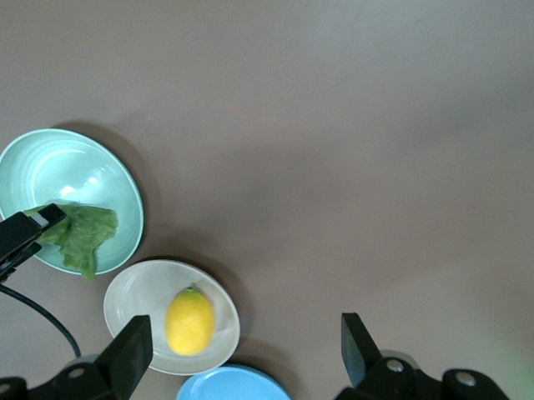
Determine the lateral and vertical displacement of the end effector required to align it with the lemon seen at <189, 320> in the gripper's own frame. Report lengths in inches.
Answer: 3.3 inches to the left / 4.4 inches down
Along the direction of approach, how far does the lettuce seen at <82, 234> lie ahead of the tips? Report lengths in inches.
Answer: 9.2 inches
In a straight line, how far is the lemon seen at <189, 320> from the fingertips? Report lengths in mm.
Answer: 260 millimetres
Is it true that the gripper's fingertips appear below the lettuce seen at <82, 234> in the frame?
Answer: yes
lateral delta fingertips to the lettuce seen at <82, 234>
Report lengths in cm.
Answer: 21.7 centimetres to the left
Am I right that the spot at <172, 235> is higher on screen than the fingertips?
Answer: yes
